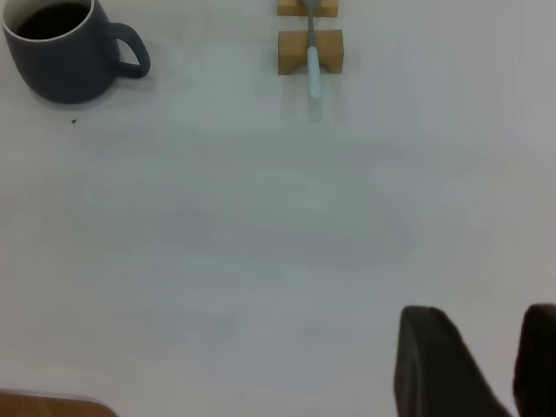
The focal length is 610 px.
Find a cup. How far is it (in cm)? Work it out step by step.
Location: (64, 53)
Endpoints: (14, 61), (108, 19)
Apparent size = √((108 - 14)² + (61 - 19)²) = 103 px
Physical size ≈ 9.2 cm
Depth = focal length · physical size / apparent size = 610 · 9.2 / 103 = 54.5 cm
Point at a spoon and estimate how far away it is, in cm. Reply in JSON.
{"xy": [311, 47], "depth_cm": 57.6}
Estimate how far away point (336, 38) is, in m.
0.585
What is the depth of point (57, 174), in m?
0.543
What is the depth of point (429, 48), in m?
0.609
